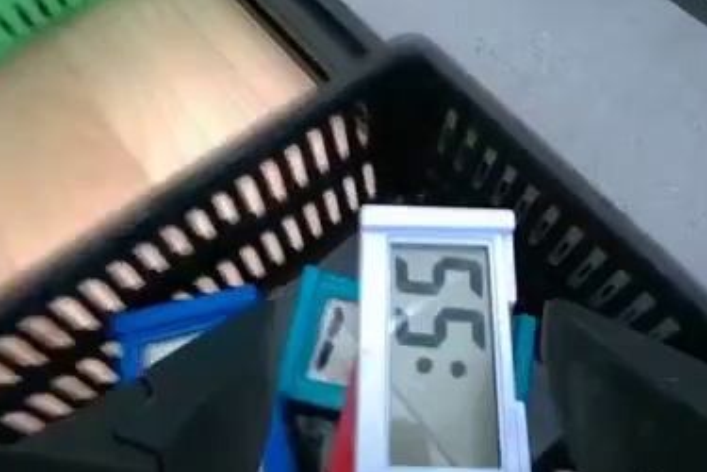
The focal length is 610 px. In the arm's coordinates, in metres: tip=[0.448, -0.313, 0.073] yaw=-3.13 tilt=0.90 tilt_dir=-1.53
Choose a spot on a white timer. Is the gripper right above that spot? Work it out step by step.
White timer: pixel (432, 348)
Spot straight below the gripper: (403, 360)
Offset right in the picture ≈ 0.006 m
Offset up in the picture ≈ 0.003 m
Picture right, in the arm's axes = (cos(yaw), sin(yaw)) = (cos(-3.13), sin(-3.13)) = (-1.000, -0.012)
Picture up, in the arm's axes = (-sin(yaw), cos(yaw)) = (0.012, -1.000)
Move = offset right × picture right + offset up × picture up = 0.006 × (-1.000, -0.012) + 0.003 × (0.012, -1.000) = (-0.006, -0.003) m
New position = tip + move = (0.448, -0.313) + (-0.006, -0.003) = (0.442, -0.316) m
Distance to move = √((-0.006)² + (-0.003)²) = 0.007 m
Lined up (within 0.02 m)? 0.007 < 0.02, so yes
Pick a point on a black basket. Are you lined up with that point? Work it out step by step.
Black basket: pixel (291, 178)
Spot straight below the gripper: (403, 360)
Offset right in the picture ≈ -0.025 m
Offset up in the picture ≈ 0.046 m
Picture right, in the arm's axes = (cos(yaw), sin(yaw)) = (cos(-3.13), sin(-3.13)) = (-1.000, -0.012)
Picture up, in the arm's axes = (-sin(yaw), cos(yaw)) = (0.012, -1.000)
Move = offset right × picture right + offset up × picture up = -0.025 × (-1.000, -0.012) + 0.046 × (0.012, -1.000) = (0.026, -0.046) m
New position = tip + move = (0.448, -0.313) + (0.026, -0.046) = (0.474, -0.359) m
Distance to move = √(0.026² + (-0.046)²) = 0.053 m
Lined up (within 0.02 m)? 0.053 ≥ 0.02, so no
